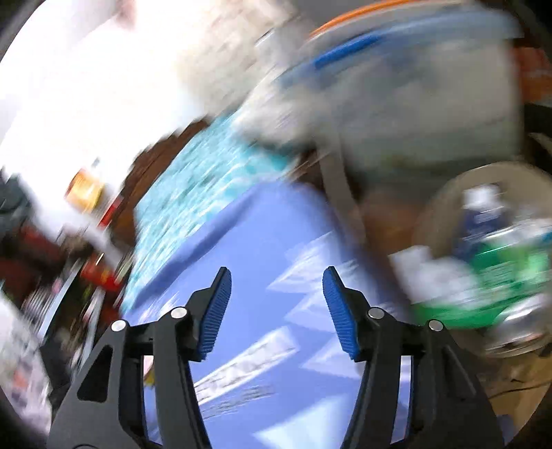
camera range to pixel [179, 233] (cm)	85
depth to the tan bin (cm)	19
